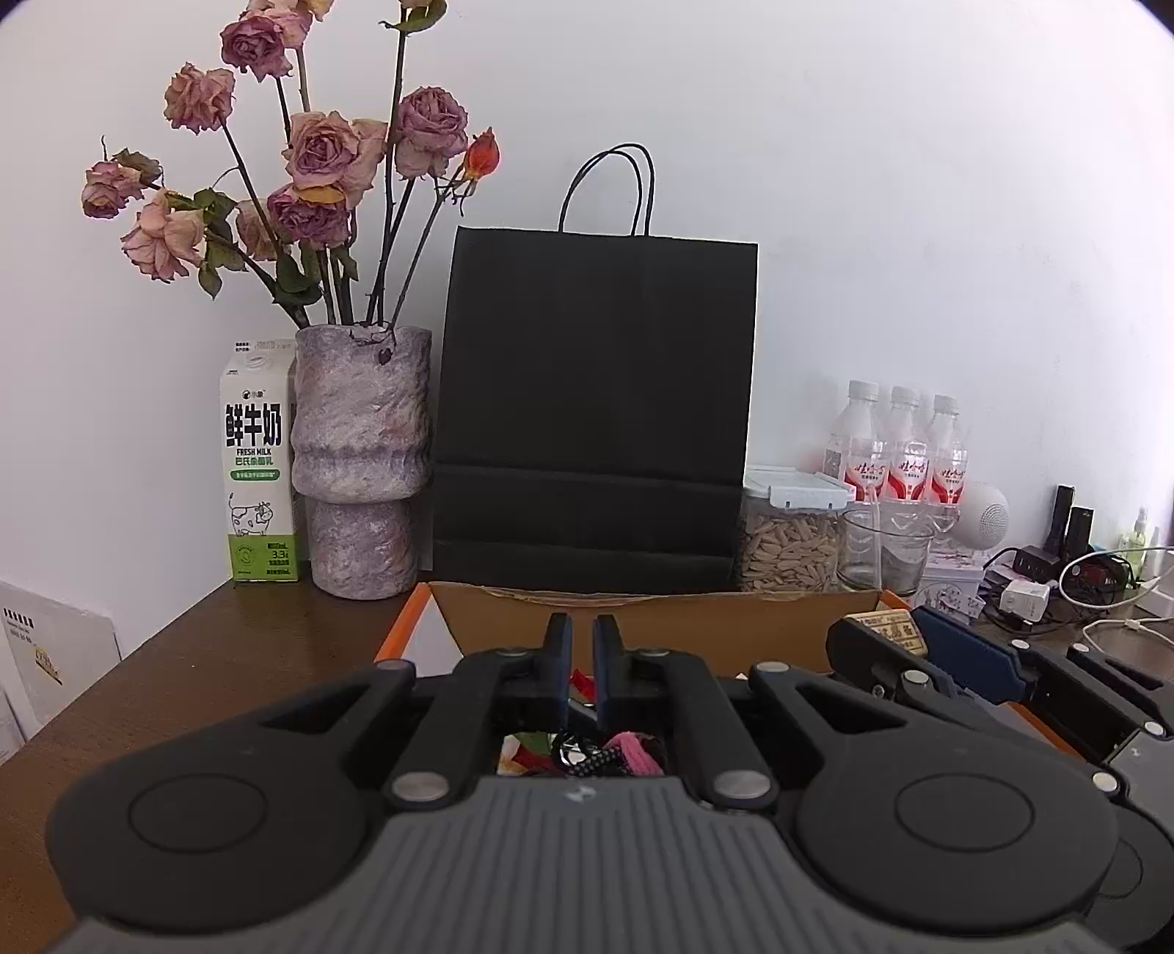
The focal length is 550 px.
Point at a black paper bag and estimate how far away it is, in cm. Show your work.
Position in the image: (595, 412)
Edge pixels: (438, 403), (748, 423)
Apparent size = sqrt((748 - 438)^2 + (423 - 403)^2) = 311 px
Real size: about 25.2 cm
Distance from the camera = focal length * real size / apparent size = 550 * 25.2 / 311 = 44.6 cm
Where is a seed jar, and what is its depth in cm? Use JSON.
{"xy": [789, 540], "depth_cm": 46.1}
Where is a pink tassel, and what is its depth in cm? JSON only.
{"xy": [637, 753], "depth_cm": 17.0}
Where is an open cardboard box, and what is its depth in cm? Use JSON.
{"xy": [661, 605], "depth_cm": 34.7}
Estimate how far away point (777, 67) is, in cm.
46.1
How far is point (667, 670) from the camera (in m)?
0.10
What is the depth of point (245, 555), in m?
0.46
